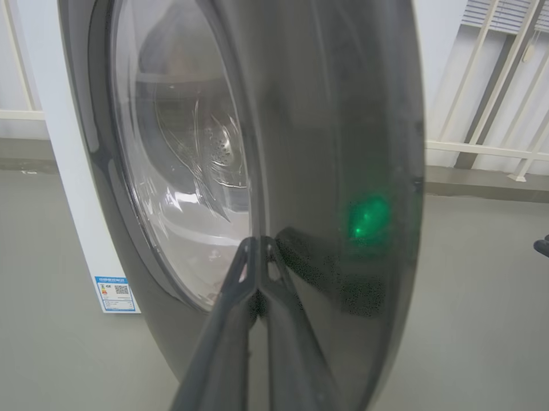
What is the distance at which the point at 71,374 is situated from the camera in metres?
0.501

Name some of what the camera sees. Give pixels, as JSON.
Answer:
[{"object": "glossy black round door", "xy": [331, 115]}]

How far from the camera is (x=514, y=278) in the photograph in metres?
0.909

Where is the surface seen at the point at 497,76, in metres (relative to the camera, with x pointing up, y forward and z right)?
(0.610, 1.307, 1.052)

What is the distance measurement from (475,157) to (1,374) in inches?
82.96

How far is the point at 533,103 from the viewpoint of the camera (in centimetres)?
136.3

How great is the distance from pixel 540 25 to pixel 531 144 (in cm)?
60.4

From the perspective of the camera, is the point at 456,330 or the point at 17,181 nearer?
the point at 456,330

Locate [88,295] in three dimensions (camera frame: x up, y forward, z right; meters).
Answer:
(-0.223, 0.652, -0.456)

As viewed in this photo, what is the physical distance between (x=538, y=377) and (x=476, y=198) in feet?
3.337

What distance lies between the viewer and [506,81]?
131.5 centimetres

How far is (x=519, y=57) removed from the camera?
124.0cm

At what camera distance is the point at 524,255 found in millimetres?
1028

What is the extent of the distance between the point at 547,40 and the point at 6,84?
2.246 m

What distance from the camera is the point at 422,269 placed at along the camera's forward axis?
89.3cm

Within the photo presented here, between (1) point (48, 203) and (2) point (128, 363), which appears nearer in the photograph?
(2) point (128, 363)

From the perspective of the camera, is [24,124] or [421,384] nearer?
[421,384]

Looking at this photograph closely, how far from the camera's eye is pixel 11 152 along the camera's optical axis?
1.031 m
